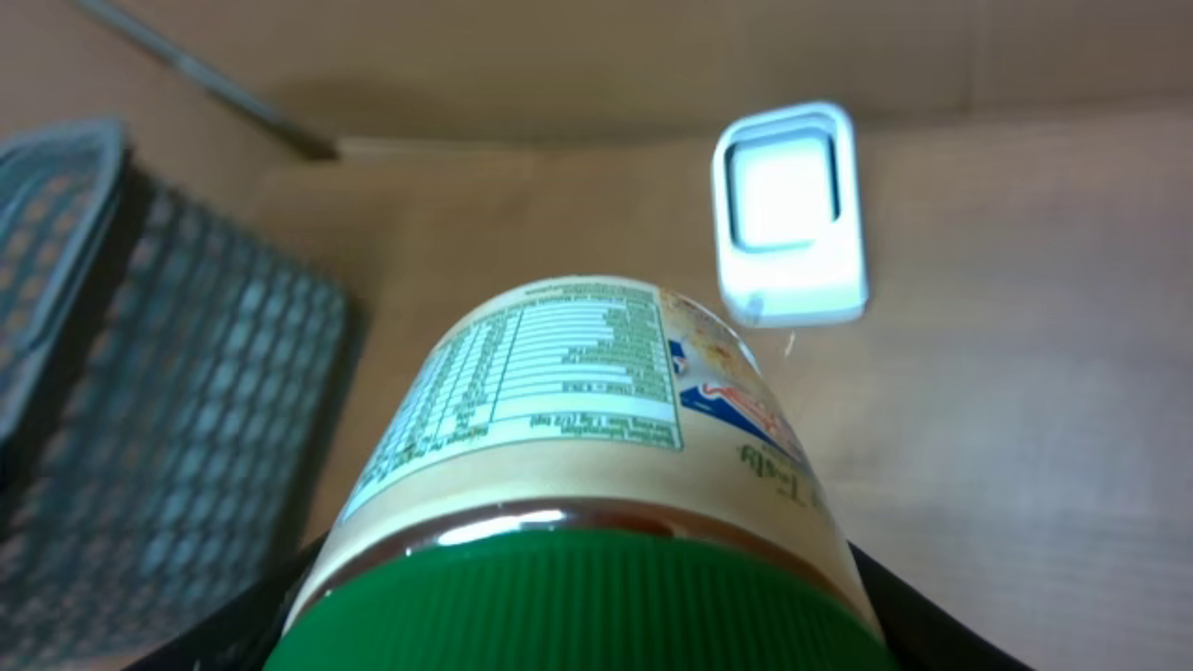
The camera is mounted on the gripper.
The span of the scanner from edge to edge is 9 cm.
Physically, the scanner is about 15 cm in length.
